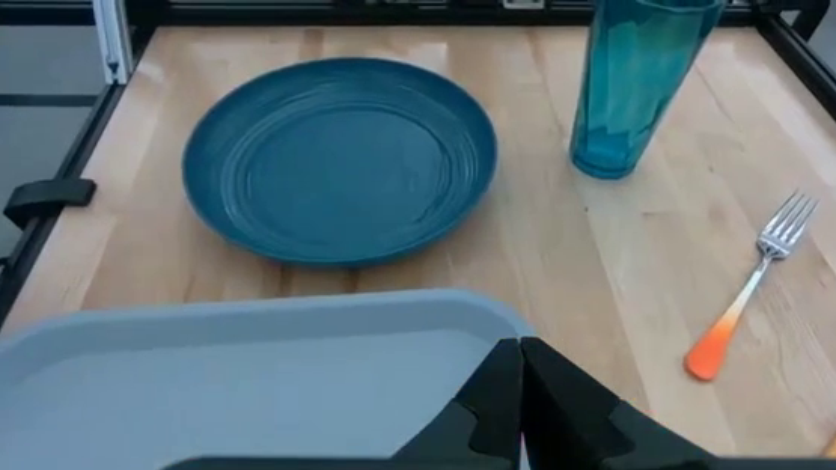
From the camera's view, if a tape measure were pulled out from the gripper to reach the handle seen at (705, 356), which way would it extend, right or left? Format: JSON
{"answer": "right"}

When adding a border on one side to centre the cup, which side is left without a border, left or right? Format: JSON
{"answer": "left"}

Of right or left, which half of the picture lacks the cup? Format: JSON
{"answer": "left"}

